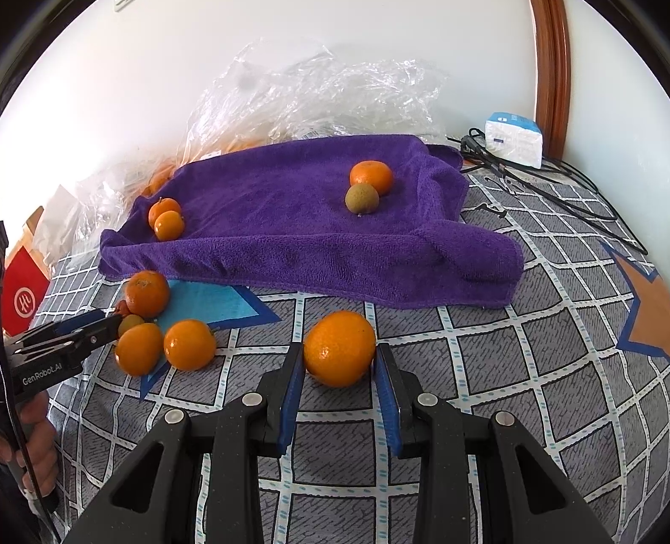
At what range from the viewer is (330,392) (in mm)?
118

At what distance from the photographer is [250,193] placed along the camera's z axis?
0.28m

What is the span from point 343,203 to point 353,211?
0.074ft

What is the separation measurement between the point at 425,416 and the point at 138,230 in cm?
33.2

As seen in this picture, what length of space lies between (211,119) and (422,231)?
1.391 feet

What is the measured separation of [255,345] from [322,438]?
2.67 inches

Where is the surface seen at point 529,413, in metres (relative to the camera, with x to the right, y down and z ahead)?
(0.094, 0.067, 0.086)

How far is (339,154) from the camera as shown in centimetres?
29.4

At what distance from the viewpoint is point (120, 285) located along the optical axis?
8.33 inches

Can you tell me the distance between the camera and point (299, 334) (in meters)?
0.15

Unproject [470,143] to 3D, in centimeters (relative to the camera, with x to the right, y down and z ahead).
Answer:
(18.3, -17.9, 29.2)

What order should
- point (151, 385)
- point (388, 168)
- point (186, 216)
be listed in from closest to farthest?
point (151, 385), point (388, 168), point (186, 216)

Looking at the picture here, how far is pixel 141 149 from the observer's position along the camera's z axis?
0.42 metres

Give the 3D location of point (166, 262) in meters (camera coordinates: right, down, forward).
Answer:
(-0.137, -0.010, 0.180)

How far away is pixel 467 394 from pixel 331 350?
71 mm

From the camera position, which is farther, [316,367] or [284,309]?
[284,309]

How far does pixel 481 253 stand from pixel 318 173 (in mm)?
220

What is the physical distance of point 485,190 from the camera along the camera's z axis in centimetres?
21.8

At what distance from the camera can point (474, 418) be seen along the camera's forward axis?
0.06 m

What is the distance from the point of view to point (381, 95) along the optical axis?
0.32 metres

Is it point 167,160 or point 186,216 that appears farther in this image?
point 167,160

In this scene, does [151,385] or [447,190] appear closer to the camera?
[151,385]

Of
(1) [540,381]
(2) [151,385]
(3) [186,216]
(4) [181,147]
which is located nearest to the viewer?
(1) [540,381]
